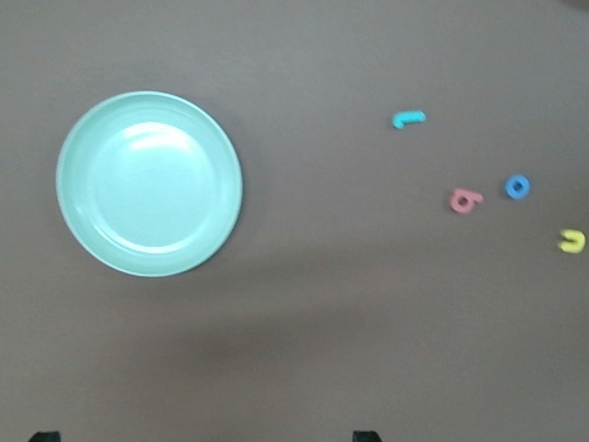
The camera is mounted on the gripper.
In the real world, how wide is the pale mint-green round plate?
About 198 mm
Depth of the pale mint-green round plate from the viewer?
About 544 mm
